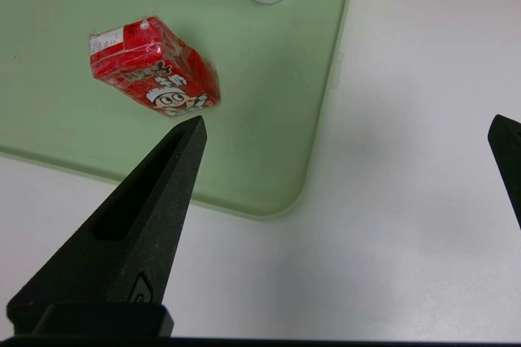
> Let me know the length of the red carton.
about 9.3 centimetres
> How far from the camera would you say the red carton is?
about 22.1 centimetres
